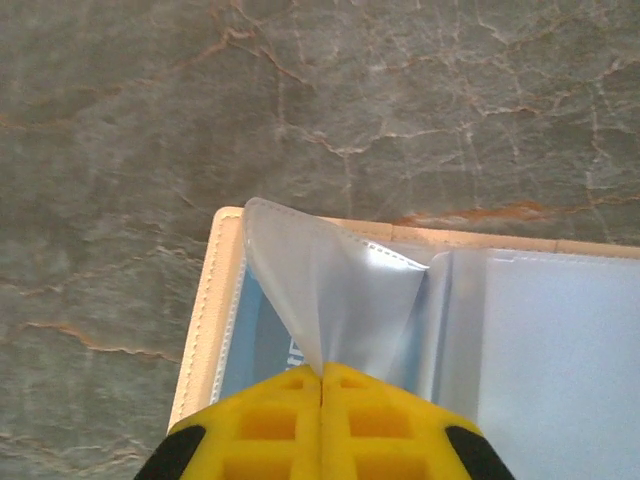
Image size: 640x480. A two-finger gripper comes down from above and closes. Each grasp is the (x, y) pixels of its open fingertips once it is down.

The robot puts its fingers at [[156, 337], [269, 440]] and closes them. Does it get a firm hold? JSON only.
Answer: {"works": true}

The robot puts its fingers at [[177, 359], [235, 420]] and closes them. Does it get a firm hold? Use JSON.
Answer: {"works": true}

